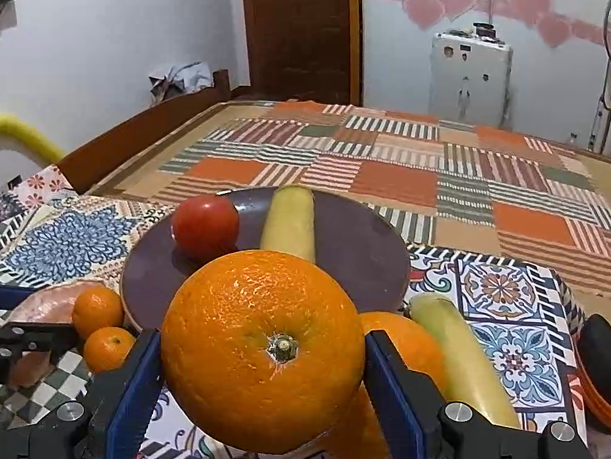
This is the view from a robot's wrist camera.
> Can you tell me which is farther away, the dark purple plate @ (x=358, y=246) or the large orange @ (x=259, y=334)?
the dark purple plate
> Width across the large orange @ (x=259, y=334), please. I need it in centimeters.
roughly 5.8 centimeters
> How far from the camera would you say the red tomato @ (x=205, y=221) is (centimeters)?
roughly 25.6 centimeters
